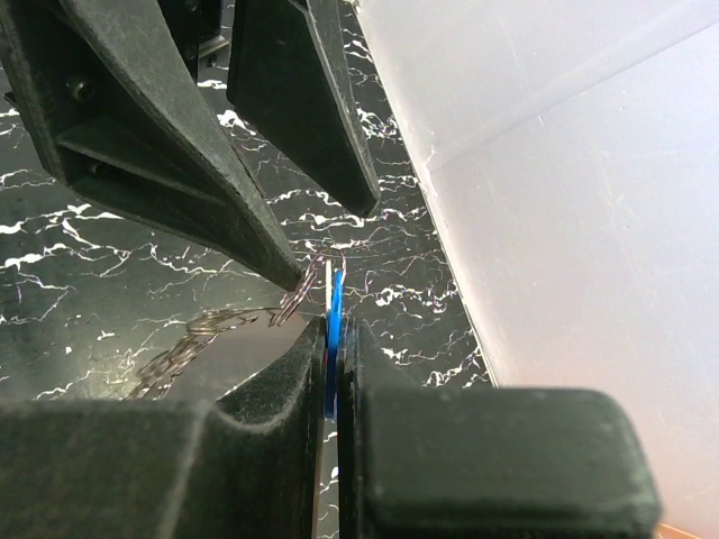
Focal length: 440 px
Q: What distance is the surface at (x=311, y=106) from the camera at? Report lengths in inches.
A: It's roughly 6.1 in from the lens.
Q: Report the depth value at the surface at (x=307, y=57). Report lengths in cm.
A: Depth: 14.4 cm.
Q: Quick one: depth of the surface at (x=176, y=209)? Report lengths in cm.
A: 14.9 cm.
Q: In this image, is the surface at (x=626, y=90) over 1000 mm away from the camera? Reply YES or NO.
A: NO
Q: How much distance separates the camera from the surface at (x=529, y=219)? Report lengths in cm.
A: The camera is 72.7 cm from the surface at (x=529, y=219).
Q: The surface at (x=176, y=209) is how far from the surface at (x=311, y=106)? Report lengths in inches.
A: That's roughly 2.3 in.
